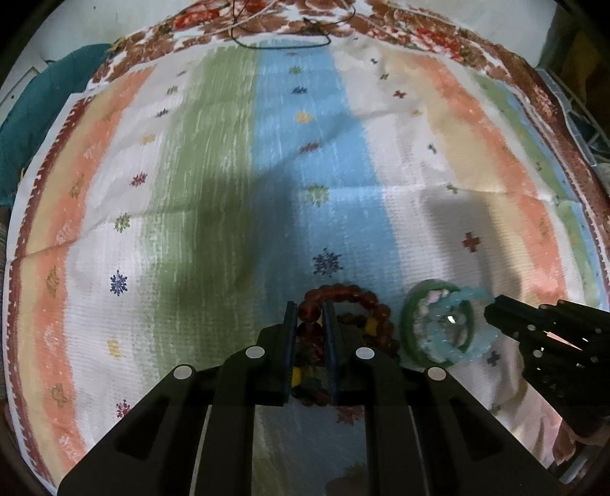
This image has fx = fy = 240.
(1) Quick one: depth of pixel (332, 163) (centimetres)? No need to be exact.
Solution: 21 cm
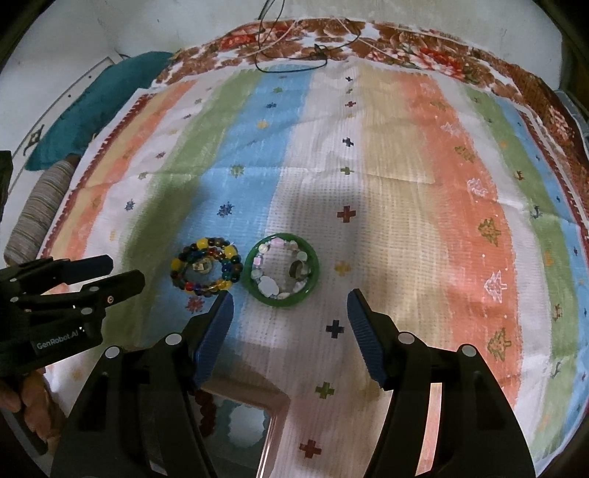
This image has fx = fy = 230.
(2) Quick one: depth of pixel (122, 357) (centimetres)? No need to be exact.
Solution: 6 cm
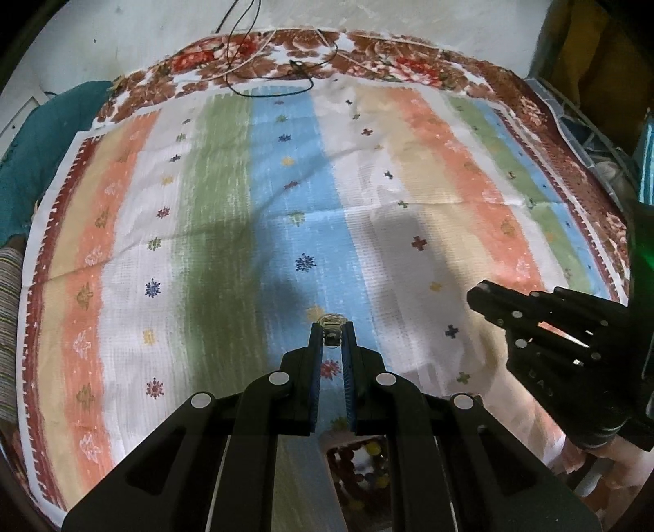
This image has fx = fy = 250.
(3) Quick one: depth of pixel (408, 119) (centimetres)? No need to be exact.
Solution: 44 cm
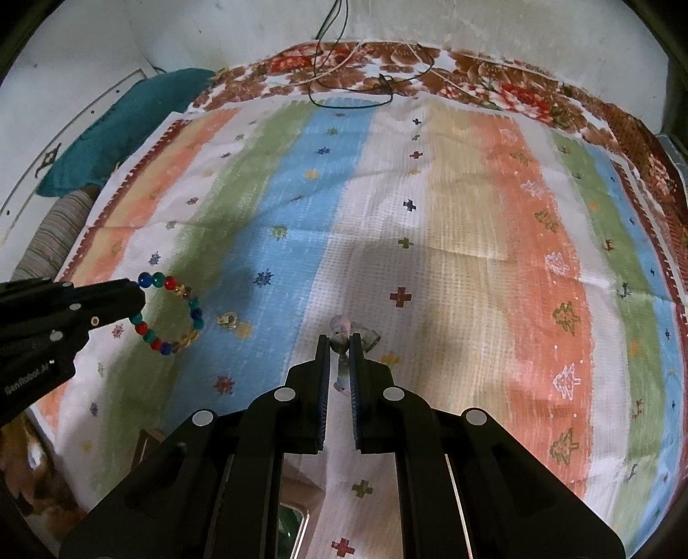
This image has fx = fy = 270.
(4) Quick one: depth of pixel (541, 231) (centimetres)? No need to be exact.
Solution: 26 cm
